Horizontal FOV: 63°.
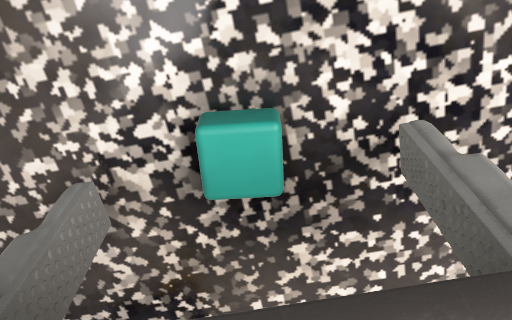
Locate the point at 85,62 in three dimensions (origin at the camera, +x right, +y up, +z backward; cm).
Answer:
(-6.0, 3.5, -14.7)

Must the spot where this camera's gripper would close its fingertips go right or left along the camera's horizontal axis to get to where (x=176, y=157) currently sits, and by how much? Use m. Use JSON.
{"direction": "left", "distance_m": 0.028}

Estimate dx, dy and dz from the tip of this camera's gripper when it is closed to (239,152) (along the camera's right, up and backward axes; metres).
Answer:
(-0.002, 0.009, 0.009)

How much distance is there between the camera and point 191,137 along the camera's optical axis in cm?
16.0

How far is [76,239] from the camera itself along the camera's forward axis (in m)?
0.134

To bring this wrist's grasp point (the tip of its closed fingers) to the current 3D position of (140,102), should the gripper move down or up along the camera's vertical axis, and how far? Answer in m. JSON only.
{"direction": "up", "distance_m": 0.027}

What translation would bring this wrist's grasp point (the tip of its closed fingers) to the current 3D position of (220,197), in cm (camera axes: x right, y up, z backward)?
(-1.0, -0.8, 0.1)

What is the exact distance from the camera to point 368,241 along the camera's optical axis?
0.603ft

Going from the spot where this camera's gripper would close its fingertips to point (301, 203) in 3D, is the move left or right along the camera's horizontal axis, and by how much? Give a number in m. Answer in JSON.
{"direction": "right", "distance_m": 0.023}

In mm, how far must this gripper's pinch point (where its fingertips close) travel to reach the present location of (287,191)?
26

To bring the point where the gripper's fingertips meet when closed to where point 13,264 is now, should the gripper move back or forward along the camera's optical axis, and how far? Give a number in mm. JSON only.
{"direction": "back", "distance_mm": 40}

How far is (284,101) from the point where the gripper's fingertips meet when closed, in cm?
3.1

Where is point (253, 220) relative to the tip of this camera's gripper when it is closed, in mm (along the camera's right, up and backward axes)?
(2, -20, -26)

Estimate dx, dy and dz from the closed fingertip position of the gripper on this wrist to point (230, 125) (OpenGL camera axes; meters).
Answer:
(-0.005, 0.018, 0.012)

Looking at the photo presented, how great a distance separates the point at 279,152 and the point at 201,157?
0.089 ft

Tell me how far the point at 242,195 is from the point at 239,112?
3.0 cm

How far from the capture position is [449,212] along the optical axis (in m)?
0.110

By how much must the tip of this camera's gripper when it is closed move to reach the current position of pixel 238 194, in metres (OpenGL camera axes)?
(-0.003, -0.007, 0.001)

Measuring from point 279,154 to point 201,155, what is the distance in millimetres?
27

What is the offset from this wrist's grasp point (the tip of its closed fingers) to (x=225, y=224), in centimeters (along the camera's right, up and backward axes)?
(-1.0, -2.2, -2.6)
